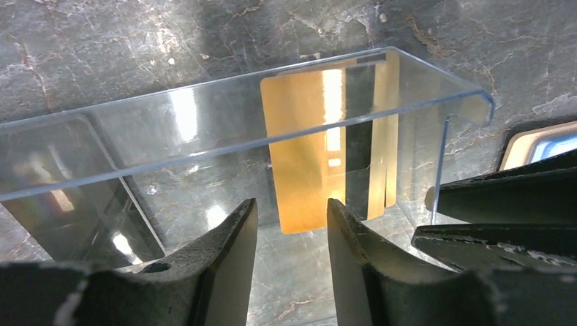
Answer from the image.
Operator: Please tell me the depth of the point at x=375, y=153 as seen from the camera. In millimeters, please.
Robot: It's 165mm away.
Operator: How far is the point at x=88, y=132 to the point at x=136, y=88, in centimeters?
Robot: About 3.1cm.
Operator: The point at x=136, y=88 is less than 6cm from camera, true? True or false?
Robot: false
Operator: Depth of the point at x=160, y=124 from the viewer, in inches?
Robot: 5.7in.
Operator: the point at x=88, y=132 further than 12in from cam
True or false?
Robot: false
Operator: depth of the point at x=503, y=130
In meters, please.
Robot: 0.174m, roughly.
